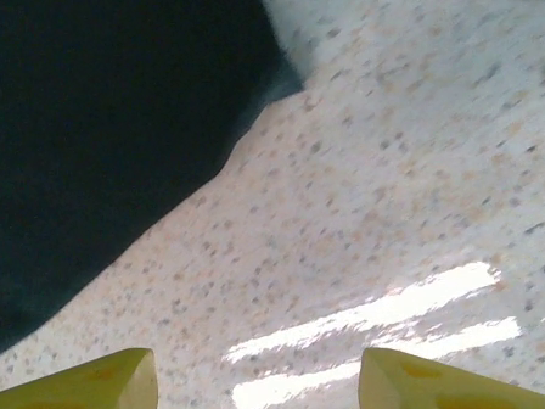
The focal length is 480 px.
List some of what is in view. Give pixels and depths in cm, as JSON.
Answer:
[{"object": "black cloth", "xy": [17, 105], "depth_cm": 17.5}]

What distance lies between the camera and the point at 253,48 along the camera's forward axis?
0.14 metres

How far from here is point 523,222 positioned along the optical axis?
13.9cm

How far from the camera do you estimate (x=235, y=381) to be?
187 millimetres

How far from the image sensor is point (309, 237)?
0.523 feet

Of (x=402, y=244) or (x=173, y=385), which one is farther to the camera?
(x=173, y=385)

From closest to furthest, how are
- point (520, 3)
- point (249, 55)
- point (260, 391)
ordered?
point (520, 3) → point (249, 55) → point (260, 391)

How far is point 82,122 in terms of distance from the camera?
170mm

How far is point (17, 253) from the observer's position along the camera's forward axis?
19.8 cm

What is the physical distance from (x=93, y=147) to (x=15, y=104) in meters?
0.04

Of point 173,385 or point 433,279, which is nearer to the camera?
point 433,279

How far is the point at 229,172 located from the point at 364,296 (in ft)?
0.20

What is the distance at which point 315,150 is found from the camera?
150mm

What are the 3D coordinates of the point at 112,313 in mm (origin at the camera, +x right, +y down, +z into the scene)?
(-66, 45, 195)

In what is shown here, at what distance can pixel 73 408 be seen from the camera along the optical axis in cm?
6.9

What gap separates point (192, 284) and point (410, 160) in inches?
3.56

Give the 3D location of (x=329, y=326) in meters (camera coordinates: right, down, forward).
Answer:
(0.020, 0.043, 0.168)

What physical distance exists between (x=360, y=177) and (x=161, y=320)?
99mm
